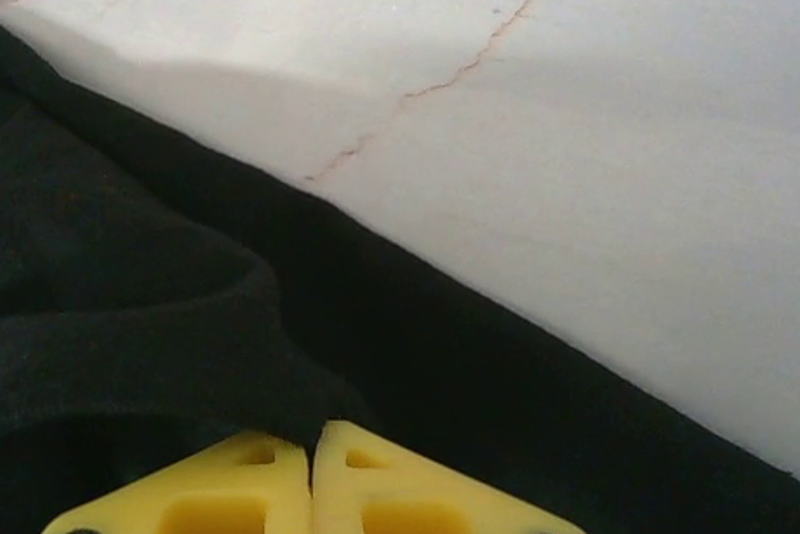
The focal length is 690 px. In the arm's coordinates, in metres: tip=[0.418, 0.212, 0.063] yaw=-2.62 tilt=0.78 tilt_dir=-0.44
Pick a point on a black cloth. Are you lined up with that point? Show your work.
Black cloth: pixel (14, 282)
Going straight down, the gripper lands at: (423, 418)
Offset right in the image ≈ -0.088 m
Offset up in the image ≈ 0.026 m
Image right, in the arm's axes = (cos(yaw), sin(yaw)) = (cos(-2.62), sin(-2.62)) = (-0.867, -0.498)
Image up, in the arm's axes = (-sin(yaw), cos(yaw)) = (0.498, -0.867)
Move = offset right × image right + offset up × image up = -0.088 × (-0.867, -0.498) + 0.026 × (0.498, -0.867) = (0.089, 0.021) m
Target = tip + move = (0.418, 0.212) + (0.089, 0.021) = (0.507, 0.233) m
Length of the move = √(0.089² + 0.021²) = 0.091 m
Lined up (within 0.02 m)? 0.091 ≥ 0.02, so no
